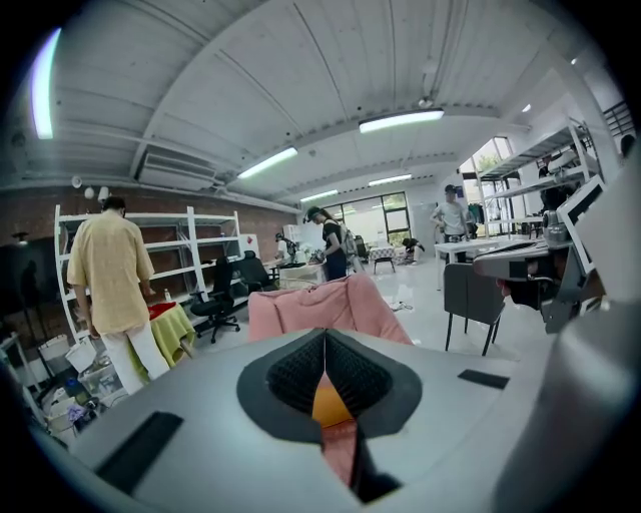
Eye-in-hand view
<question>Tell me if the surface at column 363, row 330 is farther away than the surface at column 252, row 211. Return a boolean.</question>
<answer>False</answer>
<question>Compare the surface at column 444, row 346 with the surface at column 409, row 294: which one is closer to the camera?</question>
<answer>The surface at column 444, row 346</answer>
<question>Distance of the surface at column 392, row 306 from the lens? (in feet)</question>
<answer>6.5 feet</answer>
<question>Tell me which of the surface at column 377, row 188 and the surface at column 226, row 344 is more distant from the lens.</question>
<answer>The surface at column 377, row 188</answer>
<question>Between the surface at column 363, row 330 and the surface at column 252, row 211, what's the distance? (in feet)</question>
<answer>14.0 feet</answer>
